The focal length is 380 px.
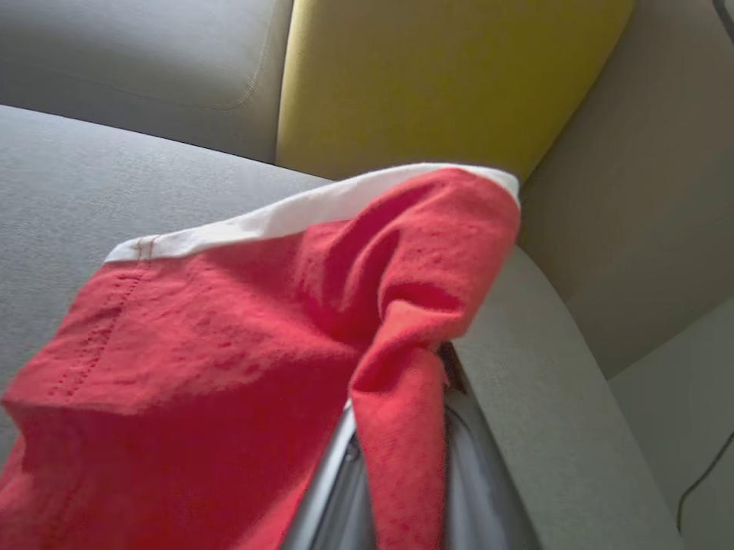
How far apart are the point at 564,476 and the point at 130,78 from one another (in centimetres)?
53.7

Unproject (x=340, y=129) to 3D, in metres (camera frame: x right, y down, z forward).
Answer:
(-0.025, -0.144, 0.380)

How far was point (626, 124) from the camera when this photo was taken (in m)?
0.307

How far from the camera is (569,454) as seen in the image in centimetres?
23.6

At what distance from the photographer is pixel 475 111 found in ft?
1.178

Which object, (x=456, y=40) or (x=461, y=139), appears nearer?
(x=456, y=40)

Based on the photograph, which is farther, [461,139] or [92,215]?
[461,139]

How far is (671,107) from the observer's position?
27.2 centimetres

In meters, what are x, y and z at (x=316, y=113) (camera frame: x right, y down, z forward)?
(-0.049, -0.157, 0.374)

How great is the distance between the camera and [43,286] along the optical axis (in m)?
0.195

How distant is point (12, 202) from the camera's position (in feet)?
0.737

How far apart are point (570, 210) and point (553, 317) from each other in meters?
0.109

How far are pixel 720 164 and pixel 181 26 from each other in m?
0.640

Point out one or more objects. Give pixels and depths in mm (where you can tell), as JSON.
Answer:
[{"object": "yellow cushion", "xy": [452, 76], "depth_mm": 337}, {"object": "garment", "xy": [222, 344]}]

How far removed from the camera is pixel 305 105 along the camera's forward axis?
1.221 feet

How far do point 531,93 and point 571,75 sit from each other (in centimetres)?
3.9

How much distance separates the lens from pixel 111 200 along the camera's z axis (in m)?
0.252
